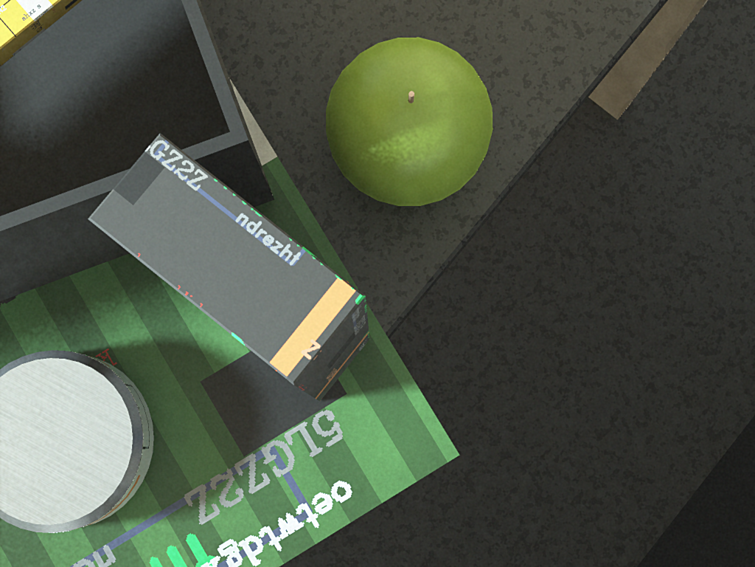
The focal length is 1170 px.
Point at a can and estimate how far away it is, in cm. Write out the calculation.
Position in the image: (69, 441)
Opposite edges: (77, 353), (77, 528)
Span in pixels = 528 − 353 = 175 px
Actual span ≈ 8.1 cm
Depth = focal length × actual span ÷ span in pixels = 1170 × 8.1 ÷ 175 = 54.2 cm
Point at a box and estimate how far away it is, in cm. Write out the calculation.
Position in the image: (237, 266)
Opposite edges: (203, 311), (273, 223)
Span in pixels = √((273 − 203)² + (311 − 223)²) = 112 px
Actual span ≈ 3.9 cm
Depth = focal length × actual span ÷ span in pixels = 1170 × 3.9 ÷ 112 = 40.7 cm
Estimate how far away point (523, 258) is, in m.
1.286
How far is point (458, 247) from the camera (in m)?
0.594
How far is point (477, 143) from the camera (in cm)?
54.2
